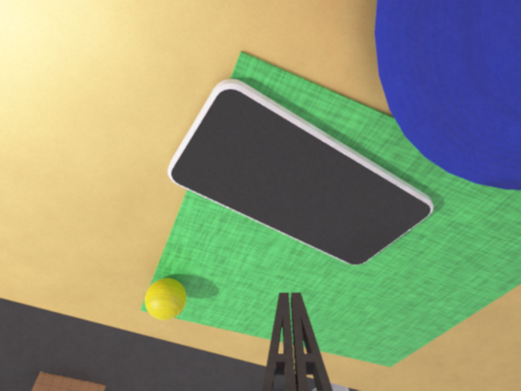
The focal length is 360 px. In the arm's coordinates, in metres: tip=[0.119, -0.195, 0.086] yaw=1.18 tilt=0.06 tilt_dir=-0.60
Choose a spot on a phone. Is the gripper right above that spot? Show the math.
Phone: pixel (293, 177)
Spot straight below the gripper: (283, 167)
Gap right in the picture ~ 0.006 m
Gap up in the picture ~ -0.007 m
Picture right, in the arm's axes = (cos(yaw), sin(yaw)) = (cos(1.18), sin(1.18)) = (0.381, 0.925)
Picture up, in the arm's axes = (-sin(yaw), cos(yaw)) = (-0.925, 0.381)
Move = gap right * picture right + gap up * picture up = 0.006 * (0.381, 0.925) + (-0.007) * (-0.925, 0.381) = (0.009, 0.003) m
Target = tip + move = (0.119, -0.195) + (0.009, 0.003) = (0.128, -0.192) m
Distance to move = sqrt(0.009**2 + 0.003**2) = 0.009 m
Lined up (within 0.02 m)? 0.009 < 0.02, so yes
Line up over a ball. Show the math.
Ball: pixel (165, 299)
Spot straight below the gripper: (283, 167)
Gap right in the picture ~ -0.084 m
Gap up in the picture ~ -0.109 m
Picture right, in the arm's axes = (cos(yaw), sin(yaw)) = (cos(1.18), sin(1.18)) = (0.381, 0.925)
Picture up, in the arm's axes = (-sin(yaw), cos(yaw)) = (-0.925, 0.381)
Move = gap right * picture right + gap up * picture up = -0.084 * (0.381, 0.925) + (-0.109) * (-0.925, 0.381) = (0.069, -0.119) m
Target = tip + move = (0.119, -0.195) + (0.069, -0.119) = (0.188, -0.314) m
Distance to move = sqrt(0.069**2 + (-0.119)**2) = 0.138 m
Already lined up (within 0.02 m)? 0.138 >= 0.02, so no
